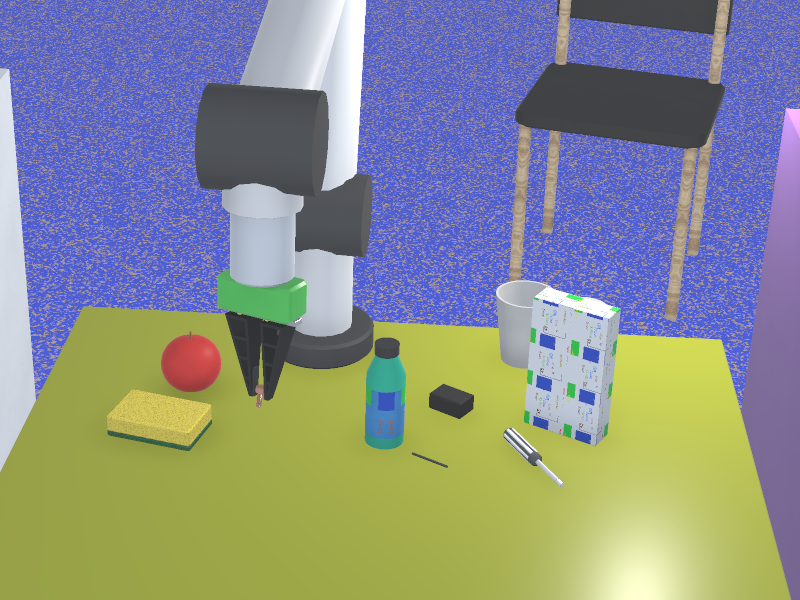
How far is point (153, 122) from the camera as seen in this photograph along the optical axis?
4839mm

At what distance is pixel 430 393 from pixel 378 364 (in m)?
0.14

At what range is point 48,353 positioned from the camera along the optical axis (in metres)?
3.55

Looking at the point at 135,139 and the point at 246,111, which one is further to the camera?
the point at 135,139

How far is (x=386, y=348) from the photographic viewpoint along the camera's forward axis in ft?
6.25

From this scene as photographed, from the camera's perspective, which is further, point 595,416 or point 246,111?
point 595,416

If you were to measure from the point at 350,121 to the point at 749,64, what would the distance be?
147.07 inches

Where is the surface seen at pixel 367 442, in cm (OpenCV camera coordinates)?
(-4.0, 17.4, 196.4)

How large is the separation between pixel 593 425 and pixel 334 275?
15.52 inches

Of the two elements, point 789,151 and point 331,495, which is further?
point 789,151

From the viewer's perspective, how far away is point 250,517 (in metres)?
1.82

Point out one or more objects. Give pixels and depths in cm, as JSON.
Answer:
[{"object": "bottle", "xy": [385, 396], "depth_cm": 192.2}, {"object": "sponge", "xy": [159, 420], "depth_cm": 194.6}]

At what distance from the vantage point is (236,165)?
1.60 meters

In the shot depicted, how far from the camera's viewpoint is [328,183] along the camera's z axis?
205.0 cm

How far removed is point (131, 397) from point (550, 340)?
0.52 meters

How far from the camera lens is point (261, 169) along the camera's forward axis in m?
1.60

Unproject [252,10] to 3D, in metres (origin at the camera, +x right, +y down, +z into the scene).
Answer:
(-0.540, -1.059, 5.894)

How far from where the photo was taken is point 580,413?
6.464 ft
